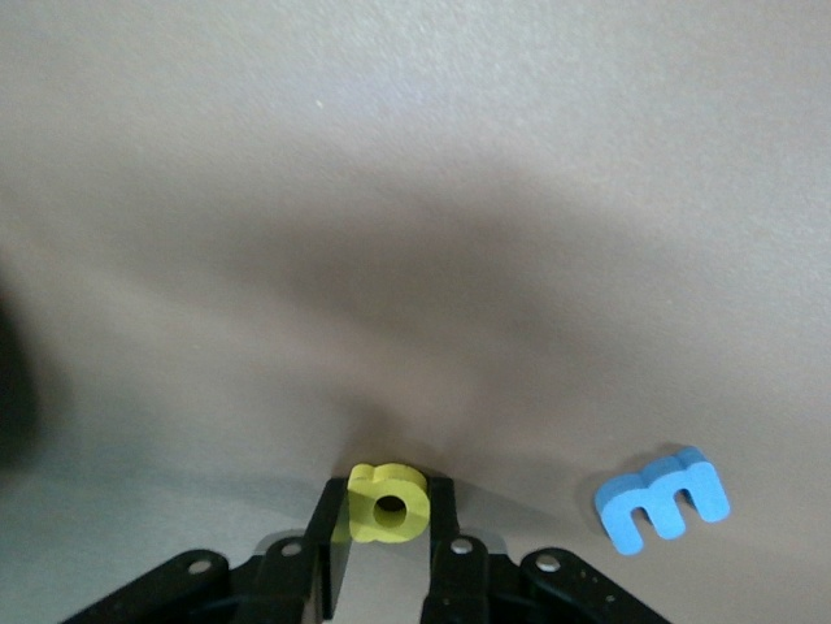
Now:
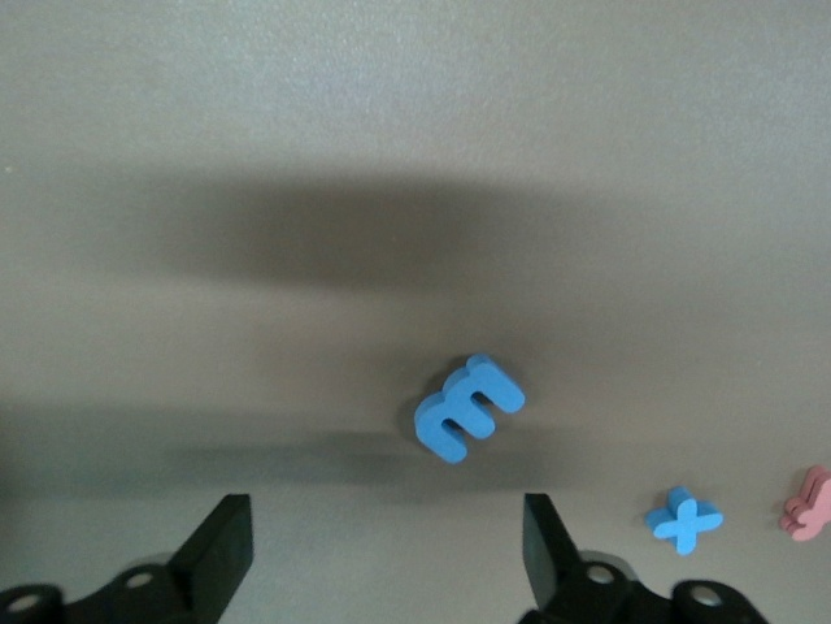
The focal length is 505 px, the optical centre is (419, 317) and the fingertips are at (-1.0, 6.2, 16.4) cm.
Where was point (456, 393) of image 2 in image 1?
[662, 484]
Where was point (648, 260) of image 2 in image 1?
out of view
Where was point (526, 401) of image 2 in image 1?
[729, 514]
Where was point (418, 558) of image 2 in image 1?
out of view
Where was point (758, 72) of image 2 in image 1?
out of view
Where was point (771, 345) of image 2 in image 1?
out of view
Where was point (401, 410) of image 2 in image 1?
[587, 478]
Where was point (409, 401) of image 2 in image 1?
[600, 472]
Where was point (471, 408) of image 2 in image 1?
[670, 504]
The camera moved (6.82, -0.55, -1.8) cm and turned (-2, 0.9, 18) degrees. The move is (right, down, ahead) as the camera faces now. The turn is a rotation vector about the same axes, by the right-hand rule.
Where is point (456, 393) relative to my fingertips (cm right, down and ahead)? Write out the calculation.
Match in image 1: (662, 484)
Lens distortion: small
With the camera's turn undone = (662, 484) rotated by (2, -0.9, -18) degrees = (687, 383)
Disparity in x = 687 - 456 = 231 px
Pixels from centre = 687 - 419 = 268 px
Depth = (focal length × move right - pixels from centre × move ahead) / disparity = (505 × 6.82 - 268 × (-1.8)) / 231 = (3444.1 - (-482.4)) / 231 = 3926.5 / 231 = 17.0 cm
Right of the camera = (x - centre x) × depth / focal length = (456 - 419) × 17.0 / 505 = 1.2 cm
Down from the camera = (y - centre y) × depth / focal length = (393 - 317) × 17.0 / 505 = 2.6 cm
Offset = (right, down, depth) - fingertips = (1.2, 2.6, 17.0) - (-1.0, 6.2, 16.4) = (2.2, -3.6, 0.6) cm
Between the fingers? no
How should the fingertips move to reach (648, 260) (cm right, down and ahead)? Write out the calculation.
Match in image 1: out of view, so can't triangulate
Estimated depth ≈ 16.6 cm
Right of the camera = (x - centre x) × depth / focal length = (648 - 419) × 16.6 / 505 = 7.5 cm
Down from the camera = (y - centre y) × depth / focal length = (260 - 317) × 16.6 / 505 = -1.9 cm
Offset = (right, down, depth) - fingertips = (7.5, -1.9, 16.6) - (-1.0, 6.2, 16.4) = (8.5, -8.1, 0.2) cm
Between the fingers? no
